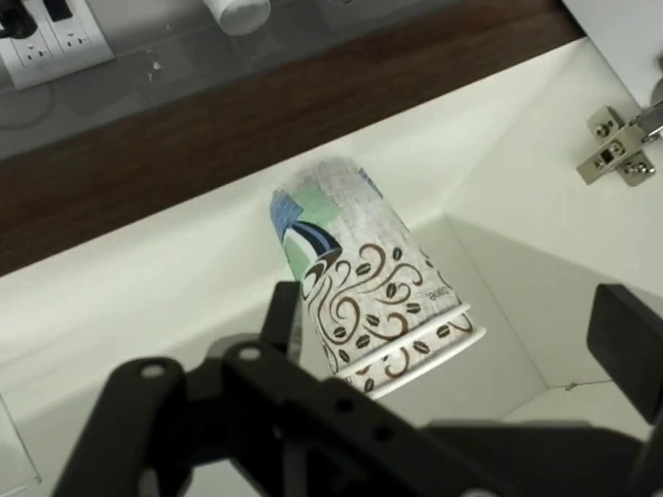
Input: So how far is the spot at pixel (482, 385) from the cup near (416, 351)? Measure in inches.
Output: 13.9 in.
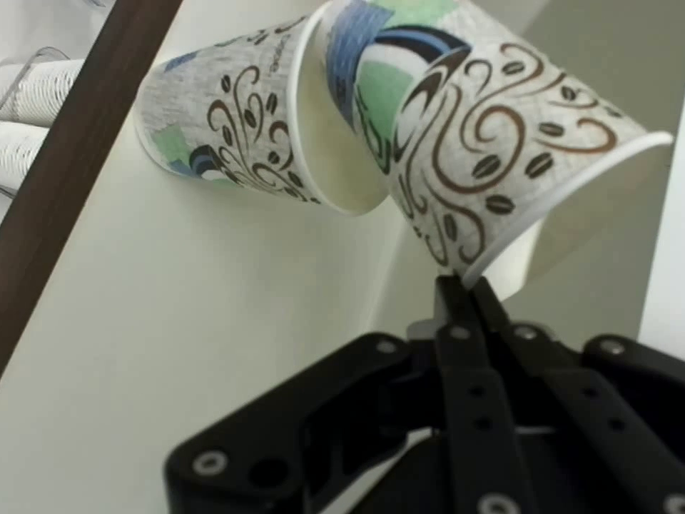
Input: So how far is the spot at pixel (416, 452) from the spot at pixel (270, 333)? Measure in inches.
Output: 11.9 in.
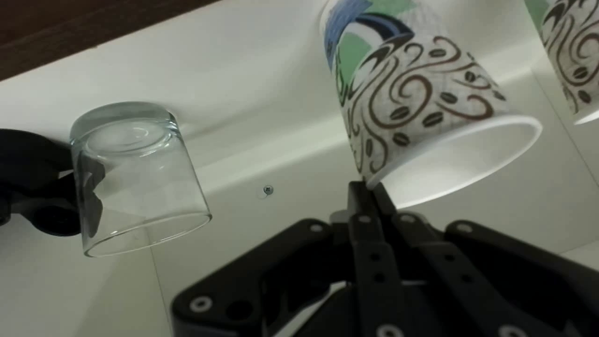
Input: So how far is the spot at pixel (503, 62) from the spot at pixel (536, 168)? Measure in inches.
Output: 5.6 in.
